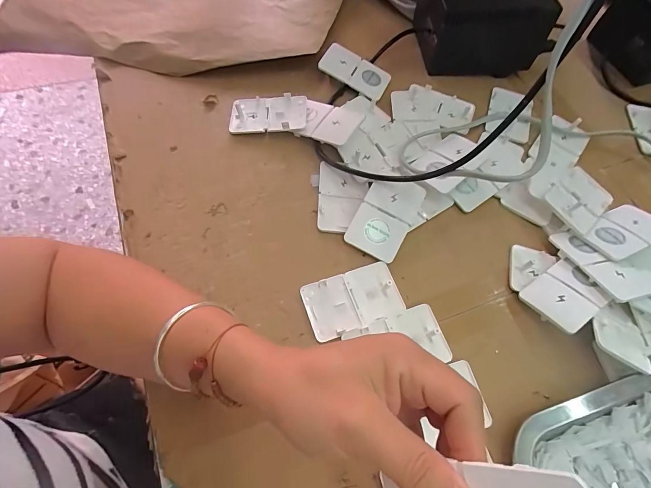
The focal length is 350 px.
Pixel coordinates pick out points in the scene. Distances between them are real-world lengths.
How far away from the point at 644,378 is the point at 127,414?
0.527 meters

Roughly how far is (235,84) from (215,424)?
370 mm

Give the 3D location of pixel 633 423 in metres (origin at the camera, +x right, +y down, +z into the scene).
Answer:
(0.248, 0.145, 0.282)

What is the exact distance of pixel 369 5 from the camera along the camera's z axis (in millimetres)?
521

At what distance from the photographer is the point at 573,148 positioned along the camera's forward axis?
434 mm

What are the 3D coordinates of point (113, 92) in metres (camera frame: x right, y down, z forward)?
(-0.248, -0.177, 0.408)

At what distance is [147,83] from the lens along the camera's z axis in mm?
423

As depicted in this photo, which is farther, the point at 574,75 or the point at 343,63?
the point at 574,75

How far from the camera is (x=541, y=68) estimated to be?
1.567ft

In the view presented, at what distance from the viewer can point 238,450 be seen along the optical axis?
26.0 cm

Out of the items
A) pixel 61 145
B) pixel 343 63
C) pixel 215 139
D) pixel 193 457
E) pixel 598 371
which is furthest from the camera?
pixel 61 145

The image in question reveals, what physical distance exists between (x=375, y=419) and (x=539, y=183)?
33.3 centimetres

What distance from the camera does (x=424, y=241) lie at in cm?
35.2

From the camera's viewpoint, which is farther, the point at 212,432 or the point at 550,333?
the point at 550,333

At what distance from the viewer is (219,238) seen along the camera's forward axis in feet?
1.102

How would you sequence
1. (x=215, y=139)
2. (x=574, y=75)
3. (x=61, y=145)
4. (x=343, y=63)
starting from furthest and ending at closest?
(x=61, y=145) → (x=574, y=75) → (x=343, y=63) → (x=215, y=139)

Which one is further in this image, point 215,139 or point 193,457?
point 215,139

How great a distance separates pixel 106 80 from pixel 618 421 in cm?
61.4

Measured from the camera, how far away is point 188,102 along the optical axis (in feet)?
1.351

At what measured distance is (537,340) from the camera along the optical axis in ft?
1.052

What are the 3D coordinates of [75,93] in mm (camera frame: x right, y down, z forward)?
(-1054, -634, 1474)

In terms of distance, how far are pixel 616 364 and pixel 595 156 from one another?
260mm

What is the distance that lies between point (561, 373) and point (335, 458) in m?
0.211
